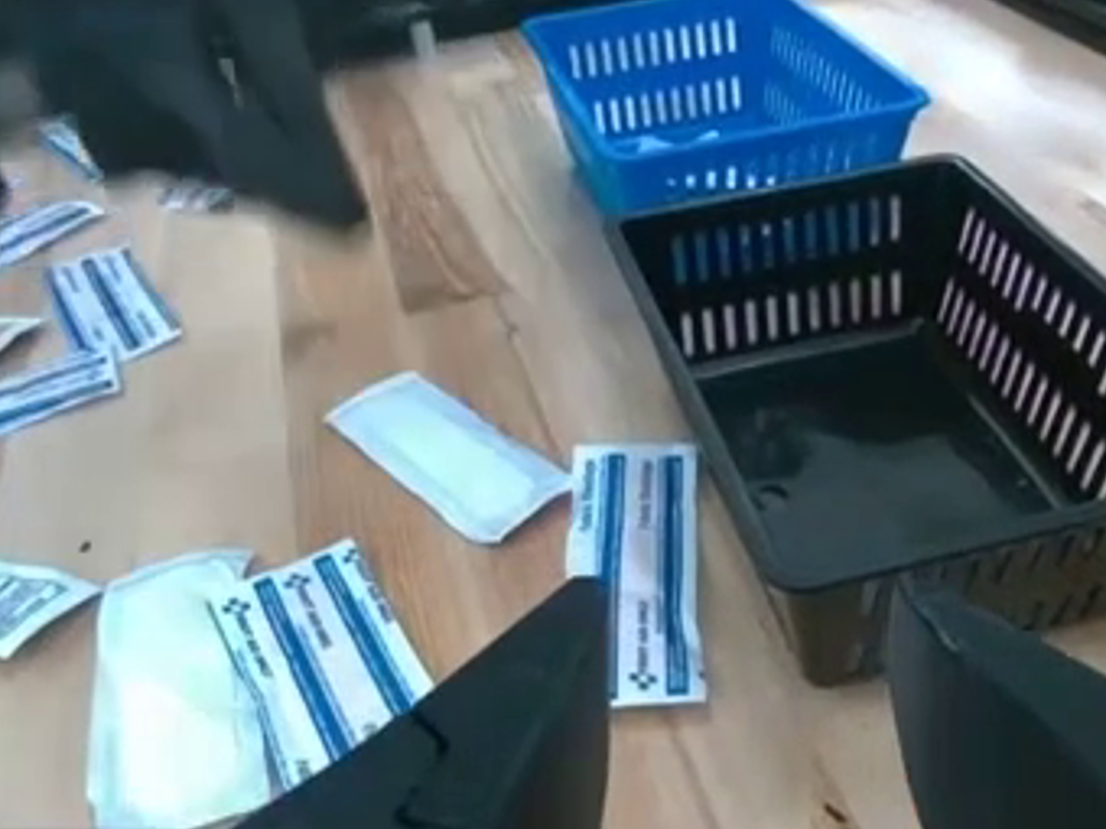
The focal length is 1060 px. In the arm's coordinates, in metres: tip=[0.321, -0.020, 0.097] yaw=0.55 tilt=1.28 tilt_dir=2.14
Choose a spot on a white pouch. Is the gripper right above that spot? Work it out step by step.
White pouch: pixel (431, 440)
Going straight down, the gripper lands: below the picture
Gap right in the picture ≈ -0.086 m
Gap up in the picture ≈ 0.176 m
Picture right, in the arm's axes = (cos(yaw), sin(yaw)) = (cos(0.55), sin(0.55)) = (0.853, 0.523)
Picture up, in the arm's axes = (-sin(yaw), cos(yaw)) = (-0.523, 0.853)
Move = gap right × picture right + gap up × picture up = -0.086 × (0.853, 0.523) + 0.176 × (-0.523, 0.853) = (-0.165, 0.105) m
Target = tip + move = (0.321, -0.020) + (-0.165, 0.105) = (0.156, 0.085) m
Length of the move = √((-0.165)² + 0.105²) = 0.196 m
Lined up (within 0.02 m)? 0.196 ≥ 0.02, so no
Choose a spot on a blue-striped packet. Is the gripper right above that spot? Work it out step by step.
Blue-striped packet: pixel (632, 479)
Going straight down, the gripper lands: below the picture
Gap right in the picture ≈ -0.025 m
Gap up in the picture ≈ 0.152 m
Picture right, in the arm's axes = (cos(yaw), sin(yaw)) = (cos(0.55), sin(0.55)) = (0.853, 0.523)
Picture up, in the arm's axes = (-sin(yaw), cos(yaw)) = (-0.523, 0.853)
Move = gap right × picture right + gap up × picture up = -0.025 × (0.853, 0.523) + 0.152 × (-0.523, 0.853) = (-0.101, 0.117) m
Target = tip + move = (0.321, -0.020) + (-0.101, 0.117) = (0.220, 0.097) m
Length of the move = √((-0.101)² + 0.117²) = 0.155 m
Lined up (within 0.02 m)? 0.155 ≥ 0.02, so no
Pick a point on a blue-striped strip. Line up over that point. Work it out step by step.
Blue-striped strip: pixel (300, 658)
Going straight down, the gripper lands: below the picture
Gap right in the picture ≈ -0.104 m
Gap up in the picture ≈ 0.094 m
Picture right, in the arm's axes = (cos(yaw), sin(yaw)) = (cos(0.55), sin(0.55)) = (0.853, 0.523)
Picture up, in the arm's axes = (-sin(yaw), cos(yaw)) = (-0.523, 0.853)
Move = gap right × picture right + gap up × picture up = -0.104 × (0.853, 0.523) + 0.094 × (-0.523, 0.853) = (-0.138, 0.026) m
Target = tip + move = (0.321, -0.020) + (-0.138, 0.026) = (0.183, 0.006) m
Length of the move = √((-0.138)² + 0.026²) = 0.140 m
Already lined up (within 0.02 m)? 0.140 ≥ 0.02, so no
